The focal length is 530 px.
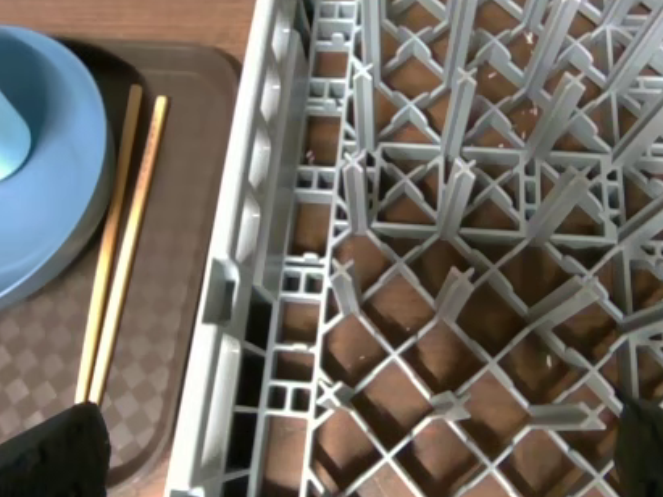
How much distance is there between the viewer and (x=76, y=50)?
1.301 ft

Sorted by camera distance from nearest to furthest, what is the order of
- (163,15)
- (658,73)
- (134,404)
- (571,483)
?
1. (571,483)
2. (134,404)
3. (658,73)
4. (163,15)

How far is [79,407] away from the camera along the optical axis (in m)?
0.090

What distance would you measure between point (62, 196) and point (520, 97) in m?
0.312

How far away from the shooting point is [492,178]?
328mm

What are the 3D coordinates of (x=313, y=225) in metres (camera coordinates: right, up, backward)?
(-0.011, 0.015, -0.334)

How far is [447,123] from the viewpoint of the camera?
295 mm

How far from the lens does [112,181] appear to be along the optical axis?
0.339 meters

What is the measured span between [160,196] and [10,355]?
0.135 metres

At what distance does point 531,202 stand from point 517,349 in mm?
90

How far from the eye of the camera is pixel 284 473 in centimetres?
29.1

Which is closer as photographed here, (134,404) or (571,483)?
(571,483)

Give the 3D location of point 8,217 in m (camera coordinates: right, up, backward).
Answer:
(-0.215, 0.021, -0.355)

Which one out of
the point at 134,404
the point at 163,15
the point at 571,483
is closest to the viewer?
the point at 571,483

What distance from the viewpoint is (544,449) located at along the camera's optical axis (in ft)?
0.928

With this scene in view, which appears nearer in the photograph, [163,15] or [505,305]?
[505,305]

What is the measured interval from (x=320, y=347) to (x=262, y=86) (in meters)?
0.145

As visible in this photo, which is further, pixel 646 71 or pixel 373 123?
pixel 646 71

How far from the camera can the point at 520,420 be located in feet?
0.945

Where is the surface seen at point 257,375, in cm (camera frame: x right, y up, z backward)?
(-4.1, -7.1, -29.3)

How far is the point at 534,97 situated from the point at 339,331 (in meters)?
0.201

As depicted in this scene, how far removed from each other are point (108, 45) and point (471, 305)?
1.047 ft

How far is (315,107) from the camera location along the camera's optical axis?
0.352 m
